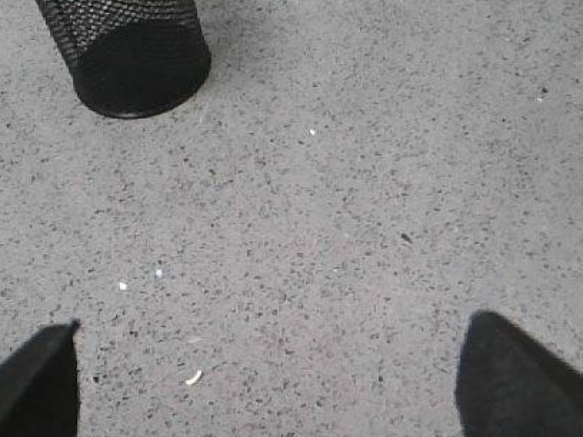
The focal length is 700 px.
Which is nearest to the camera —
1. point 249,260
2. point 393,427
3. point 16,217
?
point 393,427

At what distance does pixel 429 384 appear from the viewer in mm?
292

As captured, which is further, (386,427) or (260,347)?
(260,347)

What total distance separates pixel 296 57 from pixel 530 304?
0.19 m

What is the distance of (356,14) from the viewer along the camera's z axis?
1.399 ft

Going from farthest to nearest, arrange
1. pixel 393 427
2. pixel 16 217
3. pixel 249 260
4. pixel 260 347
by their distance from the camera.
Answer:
pixel 16 217 > pixel 249 260 > pixel 260 347 > pixel 393 427

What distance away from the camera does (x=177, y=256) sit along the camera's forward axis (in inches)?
13.26

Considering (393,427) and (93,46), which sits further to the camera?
(93,46)

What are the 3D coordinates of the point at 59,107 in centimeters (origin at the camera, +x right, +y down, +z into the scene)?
(-13.5, -6.4, 40.0)

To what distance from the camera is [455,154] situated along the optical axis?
35.8 centimetres

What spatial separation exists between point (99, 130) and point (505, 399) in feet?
1.08

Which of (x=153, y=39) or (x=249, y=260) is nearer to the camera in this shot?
(x=249, y=260)

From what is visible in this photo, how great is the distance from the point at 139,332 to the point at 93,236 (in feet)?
0.20

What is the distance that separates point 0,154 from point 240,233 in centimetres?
14.8

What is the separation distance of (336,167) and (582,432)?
0.935ft

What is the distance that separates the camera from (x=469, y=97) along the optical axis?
379 millimetres

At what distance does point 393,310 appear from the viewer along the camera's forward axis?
1.024 feet

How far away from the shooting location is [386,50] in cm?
40.6

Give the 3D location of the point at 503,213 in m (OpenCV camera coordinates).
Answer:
(0.101, -0.003, 0.336)

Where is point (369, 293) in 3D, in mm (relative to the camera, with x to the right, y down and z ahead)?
(35, 34, 318)

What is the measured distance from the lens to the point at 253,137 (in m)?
0.38

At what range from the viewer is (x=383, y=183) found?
1.155ft

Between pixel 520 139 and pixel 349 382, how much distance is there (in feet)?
0.52
